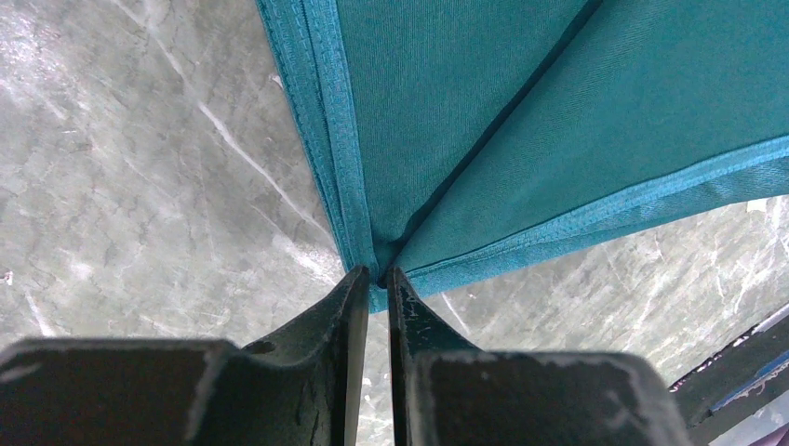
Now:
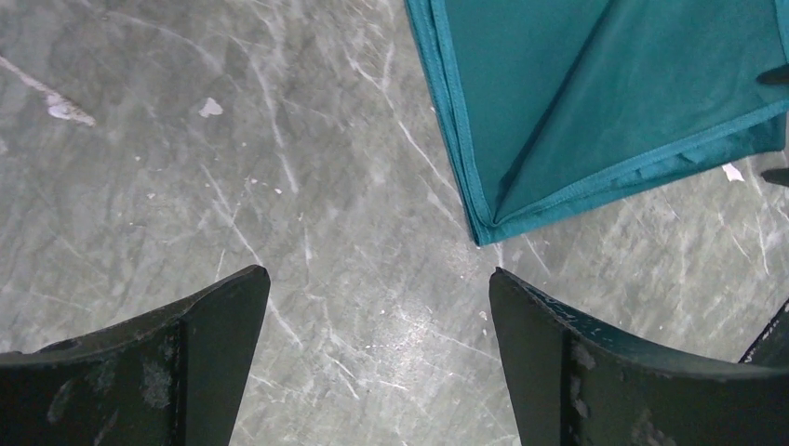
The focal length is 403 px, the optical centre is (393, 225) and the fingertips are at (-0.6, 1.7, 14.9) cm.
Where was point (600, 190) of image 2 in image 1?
[570, 235]
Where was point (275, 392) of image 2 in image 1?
out of view
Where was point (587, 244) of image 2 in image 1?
[530, 295]
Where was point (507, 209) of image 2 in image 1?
[414, 263]
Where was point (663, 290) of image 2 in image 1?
[611, 337]
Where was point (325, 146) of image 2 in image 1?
[27, 151]
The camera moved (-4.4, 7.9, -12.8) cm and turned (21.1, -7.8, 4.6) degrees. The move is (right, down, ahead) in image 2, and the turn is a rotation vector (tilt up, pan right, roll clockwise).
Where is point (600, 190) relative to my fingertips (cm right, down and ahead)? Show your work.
Match in image 1: (570, 235)
Lens distortion: small
Without the rotation = (570, 235) rotated by (-21.1, 7.8, -4.6) degrees = (665, 380)
Parallax in y = 380 - 190 = 190 px
Pixels from centre = 380 - 225 = 155 px
Depth = (focal length * move down - pixels from centre * move ahead) / parallax = (403 * 7.9 - 155 * (-12.8)) / 190 = (3183.7 - (-1984)) / 190 = 5167.7 / 190 = 27.2 cm
Right of the camera = (x - centre x) * depth / focal length = (600 - 393) * 27.2 / 403 = 14.0 cm
Down from the camera = (y - centre y) * depth / focal length = (190 - 225) * 27.2 / 403 = -2.4 cm
Offset = (right, down, depth) - fingertips = (14.0, -2.4, 27.2) - (-0.6, 1.7, 14.9) = (14.6, -4.1, 12.3) cm
Would the fingertips close on that exact spot? no
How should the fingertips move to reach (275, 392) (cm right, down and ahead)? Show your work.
Match in image 1: out of view, so can't triangulate
Depth by eye: about 27.2 cm
Right of the camera = (x - centre x) * depth / focal length = (275 - 393) * 27.2 / 403 = -8.0 cm
Down from the camera = (y - centre y) * depth / focal length = (392 - 225) * 27.2 / 403 = 11.3 cm
Offset = (right, down, depth) - fingertips = (-8.0, 11.3, 27.2) - (-0.6, 1.7, 14.9) = (-7.4, 9.6, 12.3) cm
Would the fingertips close on that exact spot? no
